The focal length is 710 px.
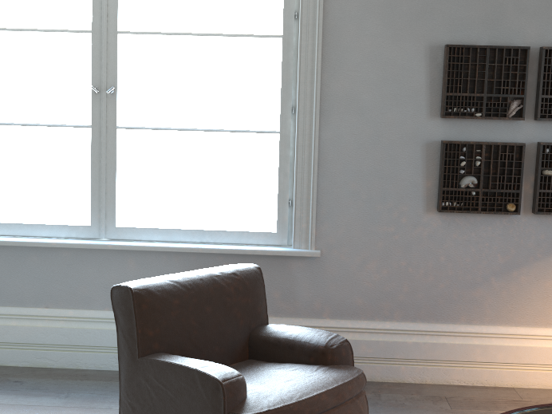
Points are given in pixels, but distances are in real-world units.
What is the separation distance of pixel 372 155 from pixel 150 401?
1.94m

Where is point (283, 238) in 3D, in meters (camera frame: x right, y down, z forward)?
(0.05, 0.19, 4.24)

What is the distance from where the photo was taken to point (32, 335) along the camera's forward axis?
14.1 feet

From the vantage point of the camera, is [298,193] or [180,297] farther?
[298,193]

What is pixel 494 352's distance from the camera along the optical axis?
13.7 ft

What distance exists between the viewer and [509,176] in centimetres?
409

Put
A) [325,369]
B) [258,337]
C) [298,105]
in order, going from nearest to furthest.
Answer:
[325,369] < [258,337] < [298,105]

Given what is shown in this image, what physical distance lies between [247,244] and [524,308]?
5.52 ft

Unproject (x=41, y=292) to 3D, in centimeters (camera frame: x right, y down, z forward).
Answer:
(-142, 52, 430)

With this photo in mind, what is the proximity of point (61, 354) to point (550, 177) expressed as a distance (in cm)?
306

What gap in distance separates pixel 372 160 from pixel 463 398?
1439 mm

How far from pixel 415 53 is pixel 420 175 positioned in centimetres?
70

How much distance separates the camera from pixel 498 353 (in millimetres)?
4179

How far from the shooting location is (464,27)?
13.2 feet

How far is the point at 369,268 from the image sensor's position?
420 cm

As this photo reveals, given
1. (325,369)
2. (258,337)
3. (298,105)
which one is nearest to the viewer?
(325,369)

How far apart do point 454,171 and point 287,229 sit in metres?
1.03

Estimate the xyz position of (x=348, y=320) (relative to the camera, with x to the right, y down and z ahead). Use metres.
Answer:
(0.43, 0.67, 4.23)

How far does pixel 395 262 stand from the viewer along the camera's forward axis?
4187 millimetres

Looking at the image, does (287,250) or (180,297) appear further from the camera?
(287,250)

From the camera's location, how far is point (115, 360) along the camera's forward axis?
428 centimetres

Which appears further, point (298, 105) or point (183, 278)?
point (298, 105)

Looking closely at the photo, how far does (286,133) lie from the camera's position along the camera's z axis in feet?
13.7
